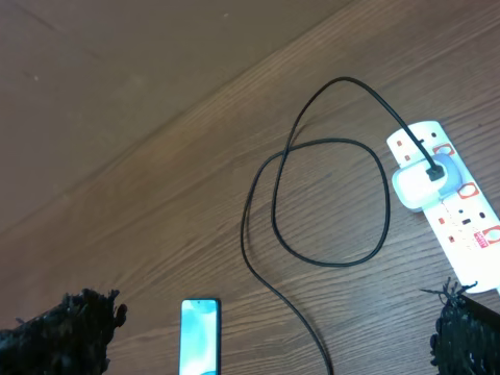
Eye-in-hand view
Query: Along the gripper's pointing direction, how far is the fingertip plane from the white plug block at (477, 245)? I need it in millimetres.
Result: Roughly 231 mm.
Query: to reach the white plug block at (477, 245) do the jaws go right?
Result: yes
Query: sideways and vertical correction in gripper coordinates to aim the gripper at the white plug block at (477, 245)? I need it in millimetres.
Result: Right by 211 mm and down by 136 mm.
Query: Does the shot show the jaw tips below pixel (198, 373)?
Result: No.
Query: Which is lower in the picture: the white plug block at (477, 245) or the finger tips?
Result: The finger tips.
